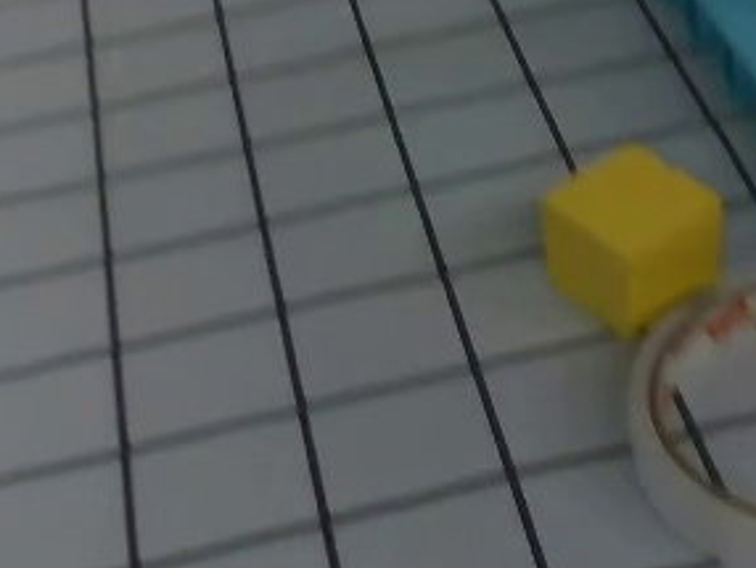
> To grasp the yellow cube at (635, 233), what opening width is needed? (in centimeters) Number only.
5.3
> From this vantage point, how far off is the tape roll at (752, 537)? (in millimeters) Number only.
385
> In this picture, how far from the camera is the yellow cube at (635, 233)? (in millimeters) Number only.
440
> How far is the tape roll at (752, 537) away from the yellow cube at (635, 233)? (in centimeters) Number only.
9.1
